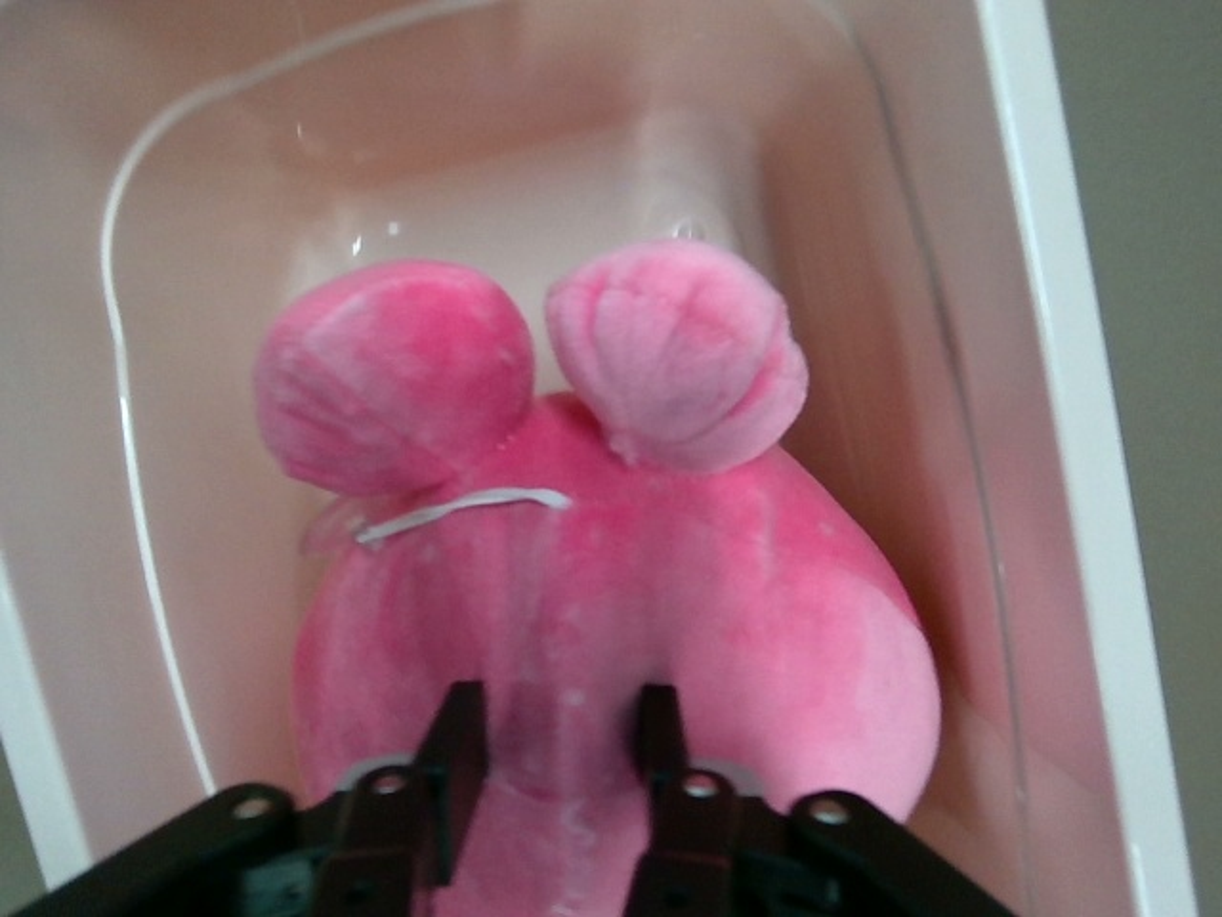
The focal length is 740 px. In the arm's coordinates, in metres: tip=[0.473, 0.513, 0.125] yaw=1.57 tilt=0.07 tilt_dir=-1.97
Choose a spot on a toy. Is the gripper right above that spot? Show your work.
Toy: at (592, 543)
Where the gripper would land: (567, 730)
Gap right in the picture ≈ 0.006 m
Gap up in the picture ≈ 0.042 m
Picture right, in the arm's axes = (cos(yaw), sin(yaw)) = (cos(1.57), sin(1.57)) = (0.001, 1.000)
Picture up, in the arm's axes = (-sin(yaw), cos(yaw)) = (-1.000, 0.001)
Move = gap right * picture right + gap up * picture up = 0.006 * (0.001, 1.000) + 0.042 * (-1.000, 0.001) = (-0.042, 0.006) m
Target = tip + move = (0.473, 0.513) + (-0.042, 0.006) = (0.431, 0.519) m
Length of the move = sqrt((-0.042)^2 + 0.006^2) = 0.042 m
Lined up (within 0.02 m)? 0.042 >= 0.02, so no
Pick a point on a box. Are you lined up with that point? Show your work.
Box: at (210, 157)
Where the gripper would land: (567, 730)
Gap right in the picture ≈ -0.110 m
Gap up in the picture ≈ 0.145 m
Picture right, in the arm's axes = (cos(yaw), sin(yaw)) = (cos(1.57), sin(1.57)) = (0.001, 1.000)
Picture up, in the arm's axes = (-sin(yaw), cos(yaw)) = (-1.000, 0.001)
Move = gap right * picture right + gap up * picture up = -0.110 * (0.001, 1.000) + 0.145 * (-1.000, 0.001) = (-0.145, -0.110) m
Target = tip + move = (0.473, 0.513) + (-0.145, -0.110) = (0.328, 0.403) m
Length of the move = sqrt((-0.145)^2 + (-0.110)^2) = 0.182 m
Lined up (within 0.02 m)? 0.182 >= 0.02, so no
